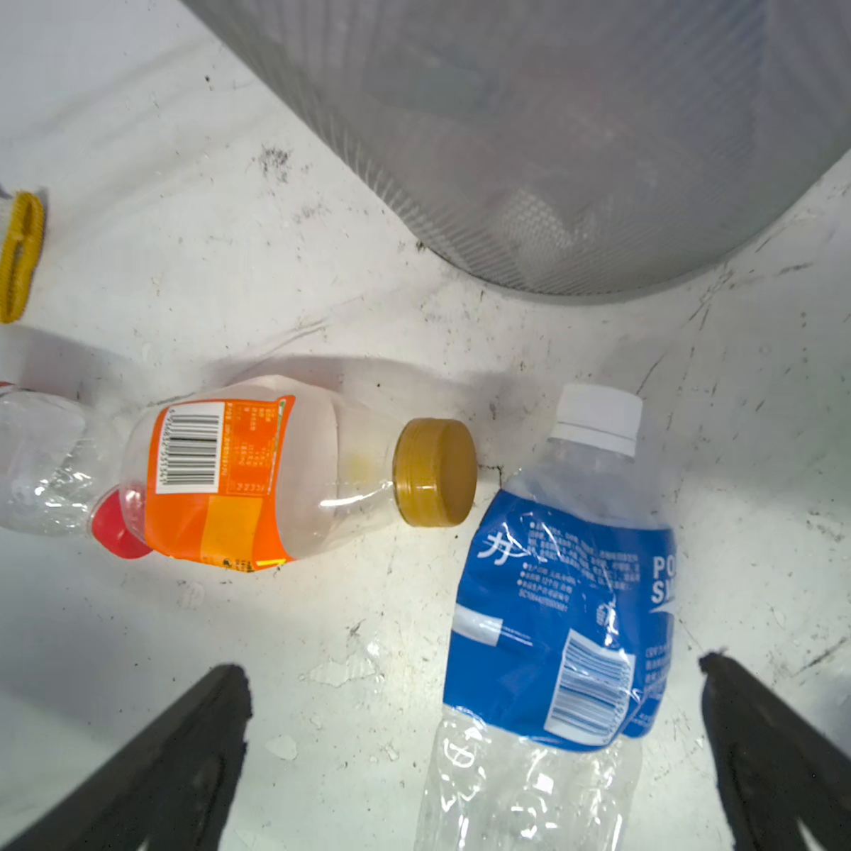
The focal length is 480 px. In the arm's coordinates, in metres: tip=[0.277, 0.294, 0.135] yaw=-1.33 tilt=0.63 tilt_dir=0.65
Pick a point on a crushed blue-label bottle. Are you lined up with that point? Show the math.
Crushed blue-label bottle: pixel (562, 612)
Spot straight below the gripper: (522, 592)
Offset right in the picture ≈ 0.013 m
Offset up in the picture ≈ -0.004 m
Picture right, in the arm's axes = (cos(yaw), sin(yaw)) = (cos(-1.33), sin(-1.33)) = (0.238, -0.971)
Picture up, in the arm's axes = (-sin(yaw), cos(yaw)) = (0.971, 0.238)
Move = offset right × picture right + offset up × picture up = 0.013 × (0.238, -0.971) + (-0.004) × (0.971, 0.238) = (-0.001, -0.014) m
Goal = tip + move = (0.277, 0.294) + (-0.001, -0.014) = (0.276, 0.280) m
Distance to move = √((-0.001)² + (-0.014)²) = 0.014 m
Lined up (within 0.02 m)? 0.014 < 0.02, so yes
